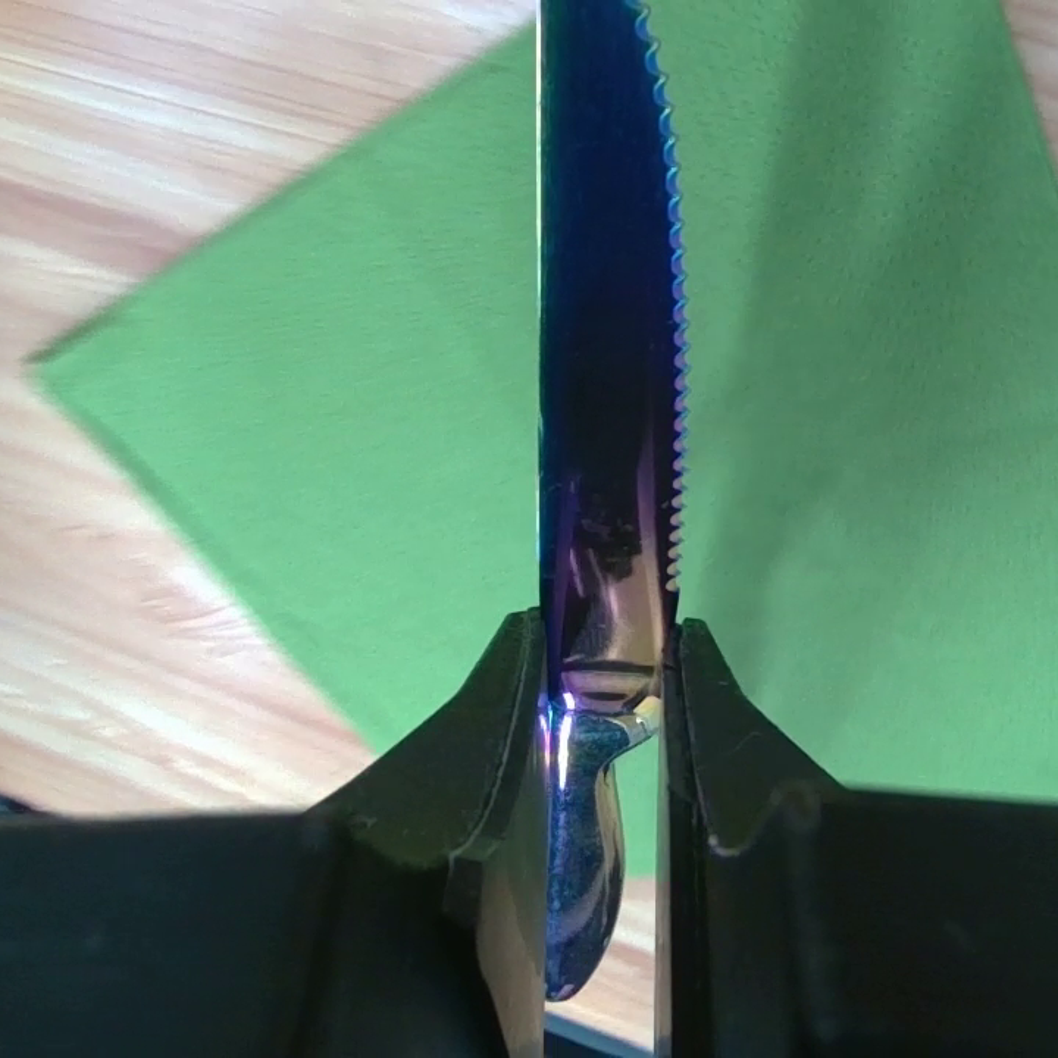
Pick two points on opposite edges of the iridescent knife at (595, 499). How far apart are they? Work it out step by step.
Physical span ≈ 1.8 cm
Endpoints: (539, 499), (679, 499)
Span in the image = 679 - 539 = 140 px
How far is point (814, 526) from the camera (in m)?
0.181
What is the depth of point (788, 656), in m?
0.203
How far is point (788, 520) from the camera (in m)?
0.182
